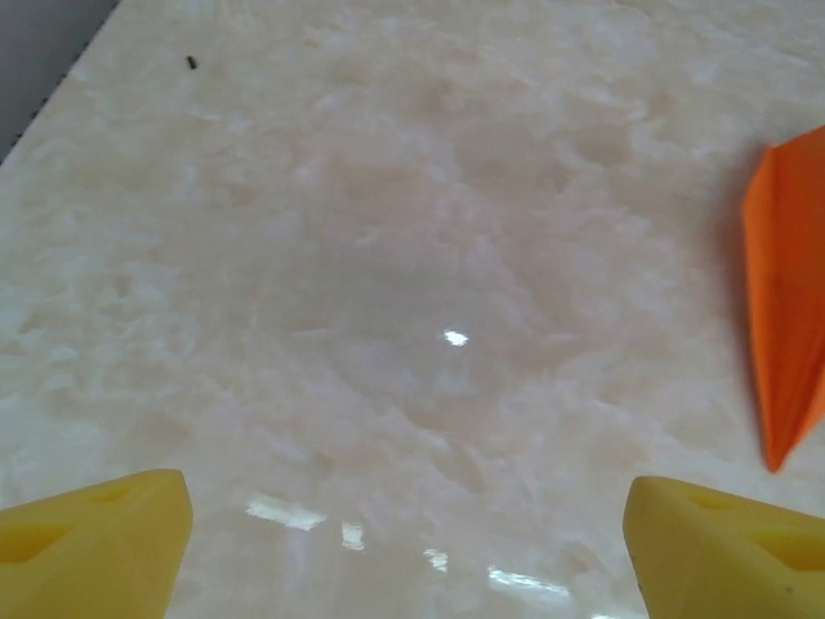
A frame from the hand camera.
Q: what depth is the paper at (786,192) at
A: By my estimate, the paper is 283 mm from the camera.
Q: pointing at the paper: required horizontal and vertical move
A: Lining the jaws up with the paper requires a translation of 213 mm right and 9 mm up.
